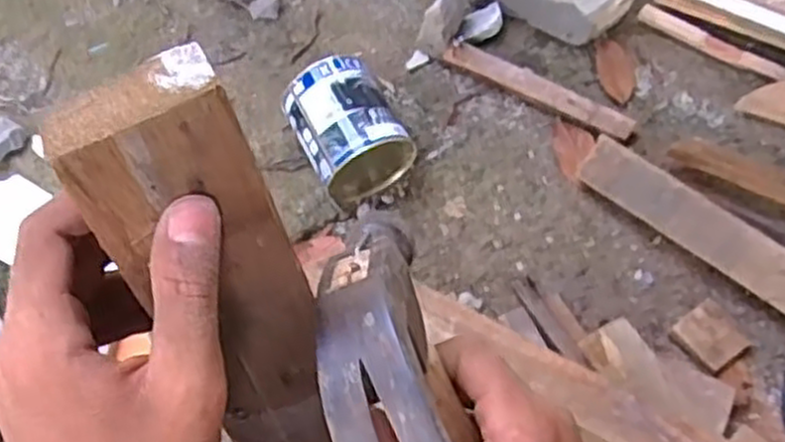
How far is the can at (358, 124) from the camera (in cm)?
90.3
